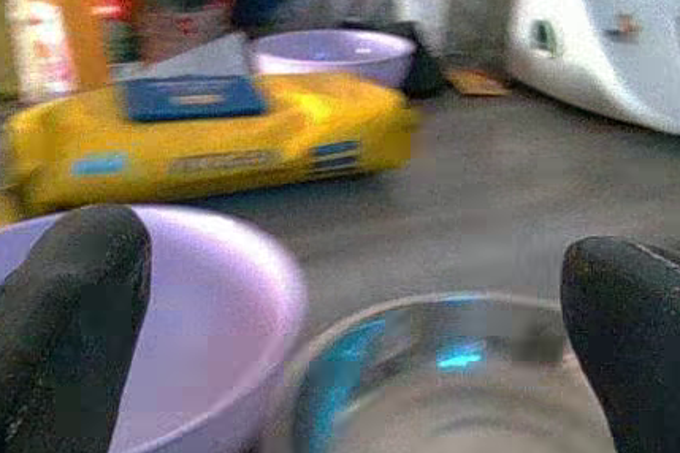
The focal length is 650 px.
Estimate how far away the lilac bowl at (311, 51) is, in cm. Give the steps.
Real size ≈ 14.3 cm
Endpoints: (252, 45), (410, 62)
Apparent size = sqrt((410 - 252)^2 + (62 - 45)^2) = 159 px
Distance = focal length * real size / apparent size = 650 * 14.3 / 159 = 58.5 cm
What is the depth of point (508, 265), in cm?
34.2
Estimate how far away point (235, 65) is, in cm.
55.5
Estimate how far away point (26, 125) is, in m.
0.371
